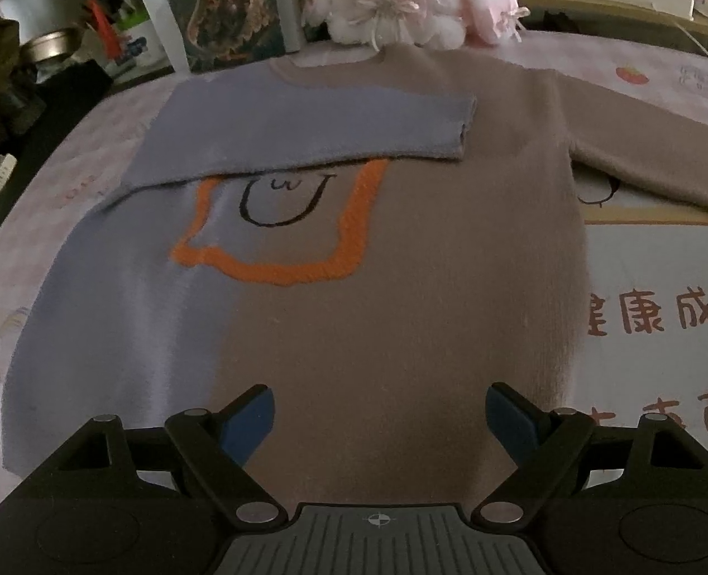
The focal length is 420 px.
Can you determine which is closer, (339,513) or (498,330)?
(339,513)

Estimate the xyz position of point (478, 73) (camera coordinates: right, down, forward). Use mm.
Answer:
(105, -186, 317)

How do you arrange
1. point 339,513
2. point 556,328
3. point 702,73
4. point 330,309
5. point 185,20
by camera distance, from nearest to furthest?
point 339,513, point 556,328, point 330,309, point 702,73, point 185,20

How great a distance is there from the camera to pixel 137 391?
204mm

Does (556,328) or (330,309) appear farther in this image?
(330,309)

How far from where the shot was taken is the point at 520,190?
23.2 cm

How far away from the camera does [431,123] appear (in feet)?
0.926

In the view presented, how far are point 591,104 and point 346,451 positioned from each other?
311mm

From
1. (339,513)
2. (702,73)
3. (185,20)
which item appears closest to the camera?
(339,513)

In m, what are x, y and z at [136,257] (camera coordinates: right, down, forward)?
(-0.154, -0.021, 0.267)

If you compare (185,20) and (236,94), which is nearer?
(236,94)

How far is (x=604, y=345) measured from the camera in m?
0.176

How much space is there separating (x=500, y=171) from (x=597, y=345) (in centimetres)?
12.6

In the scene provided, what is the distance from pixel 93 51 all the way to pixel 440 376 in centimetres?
79.2

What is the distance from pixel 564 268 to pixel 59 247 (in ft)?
1.351

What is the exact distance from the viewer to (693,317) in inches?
6.67

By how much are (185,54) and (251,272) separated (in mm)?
439

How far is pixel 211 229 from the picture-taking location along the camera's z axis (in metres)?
0.265

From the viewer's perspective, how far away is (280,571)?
0.154ft

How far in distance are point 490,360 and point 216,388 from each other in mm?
132

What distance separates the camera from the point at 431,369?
18.3cm

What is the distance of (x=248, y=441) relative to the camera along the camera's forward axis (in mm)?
111

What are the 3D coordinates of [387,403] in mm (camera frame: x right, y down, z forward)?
(14, 51, 178)
